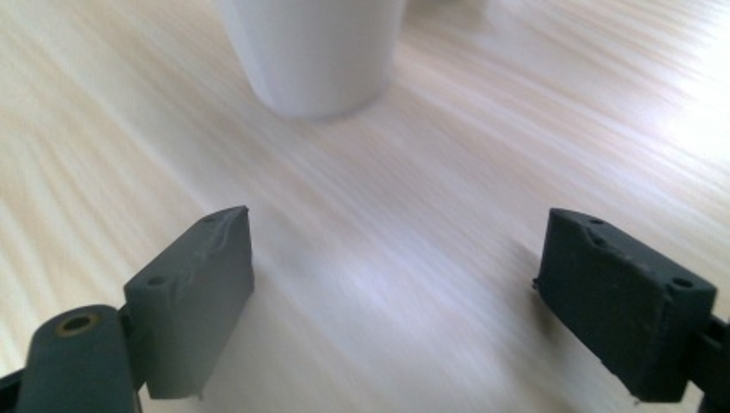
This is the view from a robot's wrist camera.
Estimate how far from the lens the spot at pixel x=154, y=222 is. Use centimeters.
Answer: approx. 12.9 centimeters
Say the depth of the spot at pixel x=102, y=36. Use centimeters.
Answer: approx. 17.7 centimeters
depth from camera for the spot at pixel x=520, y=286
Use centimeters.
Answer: approx. 12.7 centimeters
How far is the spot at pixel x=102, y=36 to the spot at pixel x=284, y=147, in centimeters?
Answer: approx. 11.2 centimeters
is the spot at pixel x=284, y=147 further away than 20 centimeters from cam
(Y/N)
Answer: N
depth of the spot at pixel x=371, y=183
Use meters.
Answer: approx. 0.145 meters
